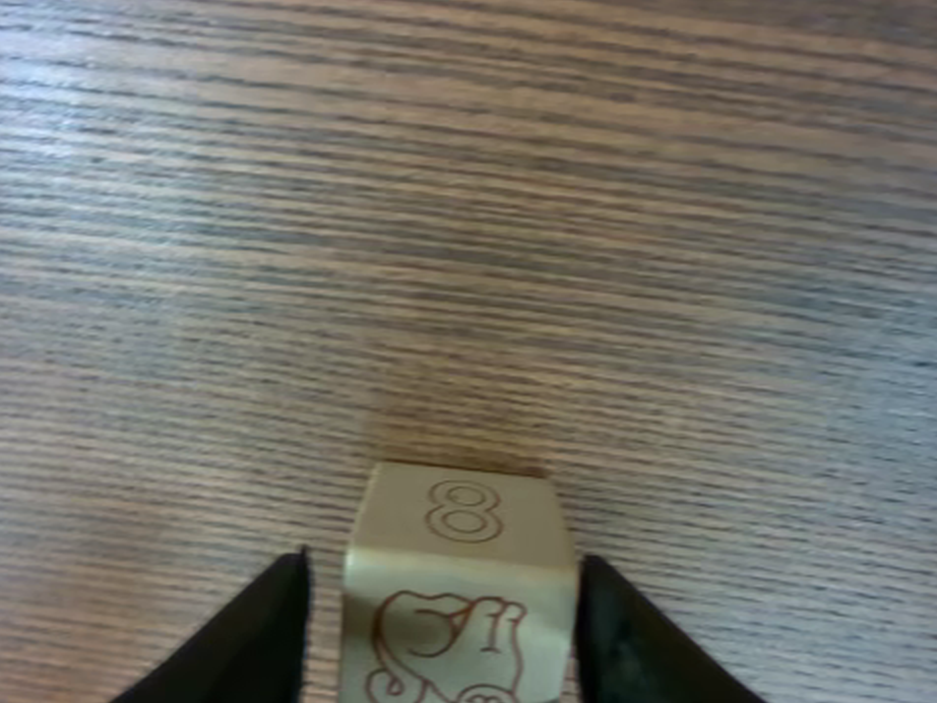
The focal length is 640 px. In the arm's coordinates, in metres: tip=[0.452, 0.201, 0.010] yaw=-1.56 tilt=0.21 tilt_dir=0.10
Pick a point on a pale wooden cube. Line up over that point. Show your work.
Pale wooden cube: at (459, 568)
Spot straight below the gripper: (441, 585)
Error right in the image ~ 0.003 m
Error up in the image ~ 0.011 m
Image right, in the arm's axes = (cos(yaw), sin(yaw)) = (cos(-1.56), sin(-1.56)) = (0.011, -1.000)
Image up, in the arm's axes = (-sin(yaw), cos(yaw)) = (1.000, 0.011)
Move = error right * image right + error up * image up = 0.003 * (0.011, -1.000) + 0.011 * (1.000, 0.011) = (0.011, -0.003) m
New position = tip + move = (0.452, 0.201) + (0.011, -0.003) = (0.463, 0.198) m
Length of the move = sqrt(0.011**2 + (-0.003)**2) = 0.011 m
Lined up already (within 0.02 m)? 0.011 < 0.02, so yes
